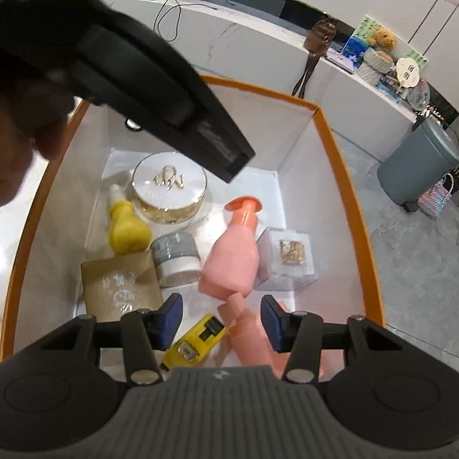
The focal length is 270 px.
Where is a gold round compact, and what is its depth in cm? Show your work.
Pixel: (169, 184)
Edges: (132, 187), (206, 187)
Apparent size = 206 - 132 = 74 px
True size ≈ 7.1 cm
Distance from the camera = focal length · true size / apparent size = 270 · 7.1 / 74 = 25.9 cm
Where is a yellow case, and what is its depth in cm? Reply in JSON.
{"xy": [189, 351], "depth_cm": 16.4}
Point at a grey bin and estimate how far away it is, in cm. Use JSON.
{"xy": [426, 153], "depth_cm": 81.6}
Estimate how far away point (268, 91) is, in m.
0.224
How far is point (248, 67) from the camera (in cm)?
105.2
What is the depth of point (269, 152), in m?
0.299
